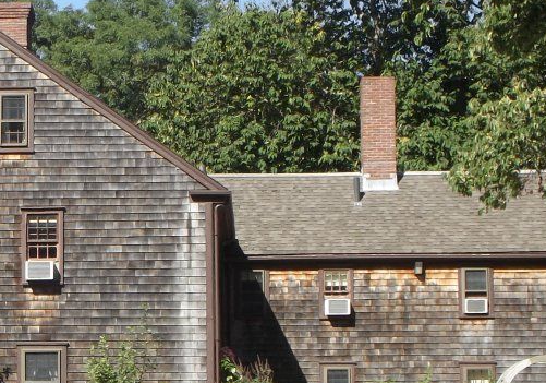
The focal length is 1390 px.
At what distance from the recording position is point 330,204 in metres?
34.3

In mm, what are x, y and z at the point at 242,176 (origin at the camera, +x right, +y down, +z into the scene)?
(-800, -395, 36375)

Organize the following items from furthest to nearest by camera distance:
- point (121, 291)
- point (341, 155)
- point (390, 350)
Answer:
point (341, 155)
point (390, 350)
point (121, 291)

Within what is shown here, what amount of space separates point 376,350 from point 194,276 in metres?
6.88

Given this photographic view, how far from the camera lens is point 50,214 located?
2688cm

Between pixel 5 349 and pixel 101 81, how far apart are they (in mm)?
41849

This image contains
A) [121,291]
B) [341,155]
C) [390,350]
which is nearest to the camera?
[121,291]

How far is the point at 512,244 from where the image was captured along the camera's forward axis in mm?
32291

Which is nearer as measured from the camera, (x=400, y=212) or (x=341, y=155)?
(x=400, y=212)

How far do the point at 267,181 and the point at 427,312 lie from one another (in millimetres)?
6076

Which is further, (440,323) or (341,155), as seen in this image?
(341,155)

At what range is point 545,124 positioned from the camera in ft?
91.7

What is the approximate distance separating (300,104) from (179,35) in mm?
27366

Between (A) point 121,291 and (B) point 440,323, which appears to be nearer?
(A) point 121,291

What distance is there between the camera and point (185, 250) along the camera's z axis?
2672 centimetres

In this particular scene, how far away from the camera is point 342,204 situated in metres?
34.2

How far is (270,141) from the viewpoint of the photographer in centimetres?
4589

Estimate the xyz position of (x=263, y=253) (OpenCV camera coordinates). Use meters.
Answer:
(-0.23, 1.43, 31.97)

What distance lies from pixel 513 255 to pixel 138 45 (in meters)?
42.7

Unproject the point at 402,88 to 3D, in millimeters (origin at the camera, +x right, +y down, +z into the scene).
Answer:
(4243, -3352, 46358)

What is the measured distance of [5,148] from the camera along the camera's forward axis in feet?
88.4

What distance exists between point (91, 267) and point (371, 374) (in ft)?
26.9

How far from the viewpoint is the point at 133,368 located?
84.9ft
